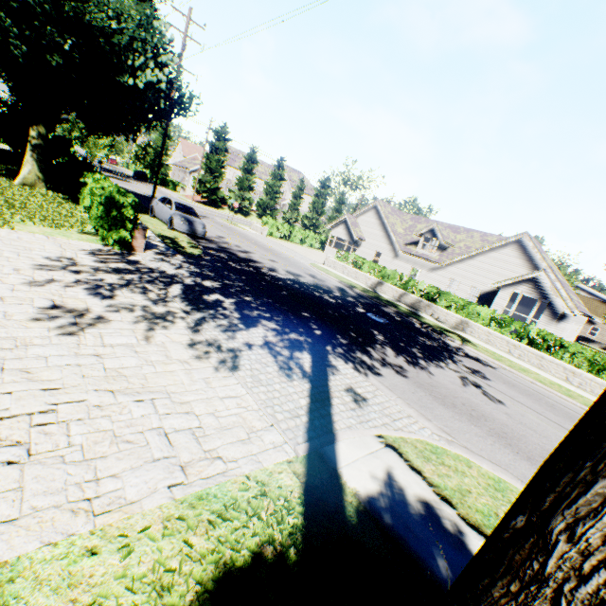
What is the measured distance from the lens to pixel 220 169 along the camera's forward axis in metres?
45.5

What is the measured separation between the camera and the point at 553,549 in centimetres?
89

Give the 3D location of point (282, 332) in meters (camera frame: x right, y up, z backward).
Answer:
(-0.55, -0.80, -8.13)

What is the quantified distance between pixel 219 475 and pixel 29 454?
6.17 ft

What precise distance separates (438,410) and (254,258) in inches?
525

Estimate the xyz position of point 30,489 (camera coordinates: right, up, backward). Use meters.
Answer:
(-2.46, -1.68, -2.74)

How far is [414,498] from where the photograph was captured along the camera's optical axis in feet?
13.3

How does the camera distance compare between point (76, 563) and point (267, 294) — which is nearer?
point (76, 563)

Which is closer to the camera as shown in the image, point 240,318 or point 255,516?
point 255,516

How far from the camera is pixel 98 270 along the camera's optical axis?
814 cm

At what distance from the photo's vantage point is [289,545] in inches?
119

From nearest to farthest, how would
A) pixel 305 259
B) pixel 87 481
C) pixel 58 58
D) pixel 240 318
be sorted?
1. pixel 87 481
2. pixel 240 318
3. pixel 58 58
4. pixel 305 259

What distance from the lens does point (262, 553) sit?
2844 millimetres

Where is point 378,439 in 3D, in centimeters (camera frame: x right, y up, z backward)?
(124, -226, -500)

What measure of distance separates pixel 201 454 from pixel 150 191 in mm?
42206

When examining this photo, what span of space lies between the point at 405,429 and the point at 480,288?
24678 millimetres

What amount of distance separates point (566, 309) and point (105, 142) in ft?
157

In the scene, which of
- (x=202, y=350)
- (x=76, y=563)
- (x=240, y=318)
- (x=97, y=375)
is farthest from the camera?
(x=240, y=318)

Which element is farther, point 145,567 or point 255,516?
point 255,516

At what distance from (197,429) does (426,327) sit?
13920mm

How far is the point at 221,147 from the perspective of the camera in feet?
146

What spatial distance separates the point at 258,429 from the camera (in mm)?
4445

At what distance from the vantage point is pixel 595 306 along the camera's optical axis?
177 ft
